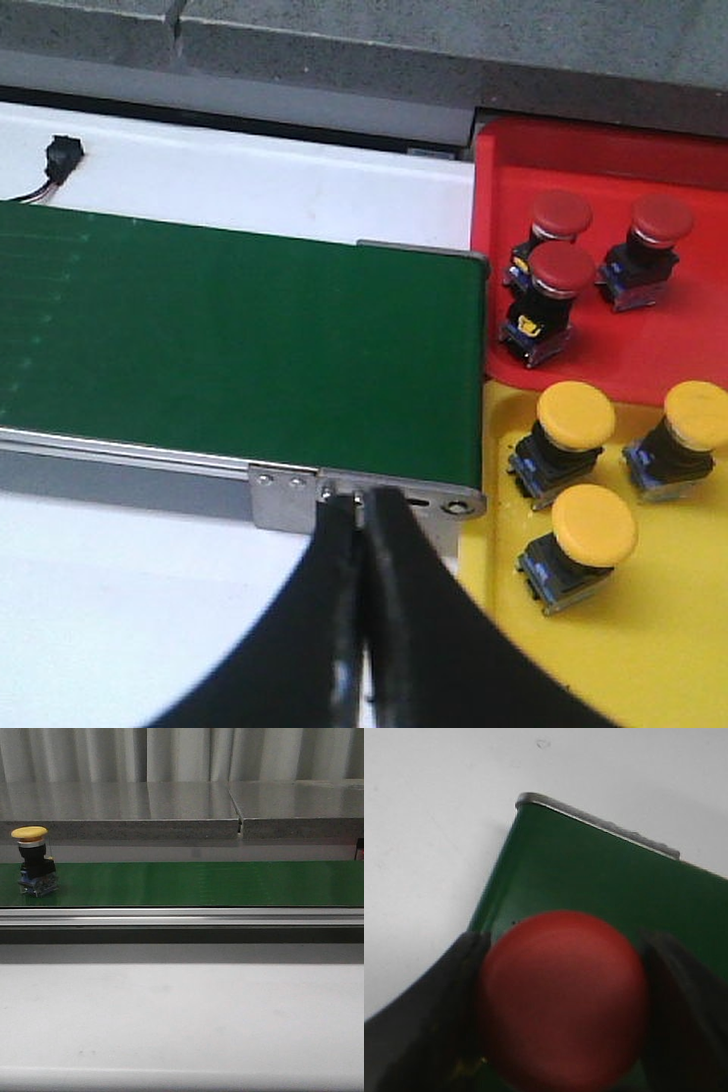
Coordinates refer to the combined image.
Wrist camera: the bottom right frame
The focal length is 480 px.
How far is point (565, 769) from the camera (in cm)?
30.7
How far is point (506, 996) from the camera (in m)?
0.099
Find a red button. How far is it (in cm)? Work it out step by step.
Location: (565, 1005)
Edges: (476, 1006), (646, 1006)
Size in the image = 646 − 476 = 170 px
Physical size ≈ 3.6 cm
Depth = focal length × physical size / size in the image = 480 × 3.6 / 170 = 10.2 cm
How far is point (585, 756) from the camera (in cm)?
31.2
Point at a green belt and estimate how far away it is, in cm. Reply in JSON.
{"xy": [639, 906], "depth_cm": 21.9}
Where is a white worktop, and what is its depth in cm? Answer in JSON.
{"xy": [374, 788], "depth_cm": 27.7}
